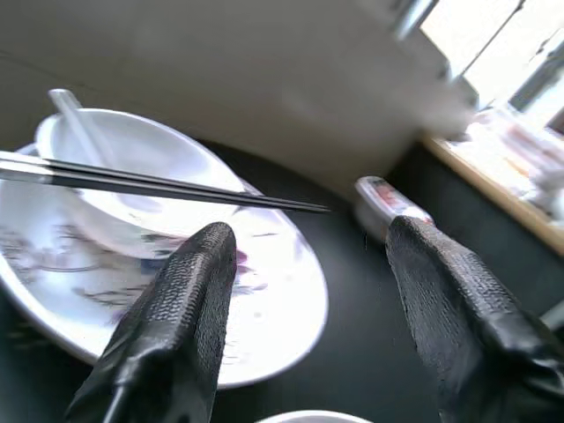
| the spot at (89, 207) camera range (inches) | 7.4 |
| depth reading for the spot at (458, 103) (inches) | 27.5 |
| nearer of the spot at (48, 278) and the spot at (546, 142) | spot at (48, 278) |
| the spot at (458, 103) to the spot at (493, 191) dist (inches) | 8.8 |
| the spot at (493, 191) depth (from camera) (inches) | 22.3 |
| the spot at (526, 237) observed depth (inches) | 20.7 |
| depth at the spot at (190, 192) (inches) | 8.8 |
